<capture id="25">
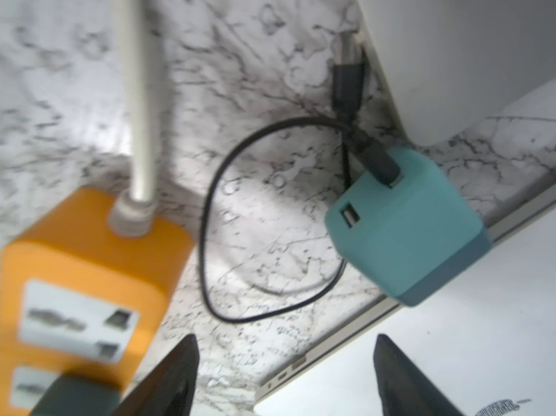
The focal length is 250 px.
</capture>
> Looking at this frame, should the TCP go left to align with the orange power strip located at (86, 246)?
yes
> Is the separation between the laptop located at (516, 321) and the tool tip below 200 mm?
yes
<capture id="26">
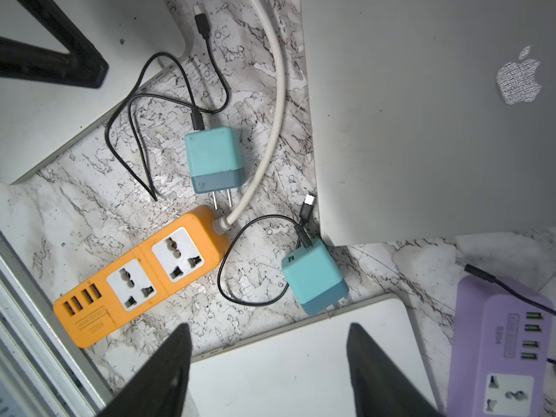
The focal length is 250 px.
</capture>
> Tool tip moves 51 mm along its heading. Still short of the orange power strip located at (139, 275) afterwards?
yes
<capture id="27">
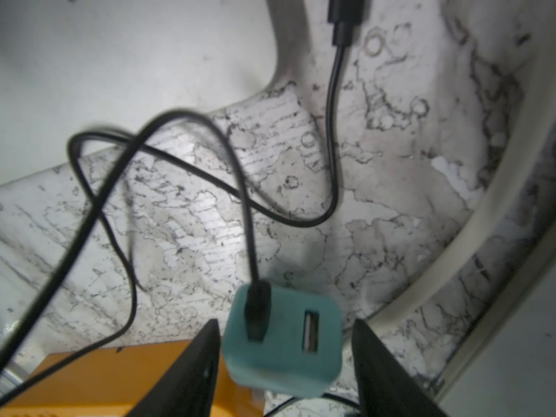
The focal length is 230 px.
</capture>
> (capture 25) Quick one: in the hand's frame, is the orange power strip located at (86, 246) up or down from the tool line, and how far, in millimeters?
Nudge it 45 mm up.
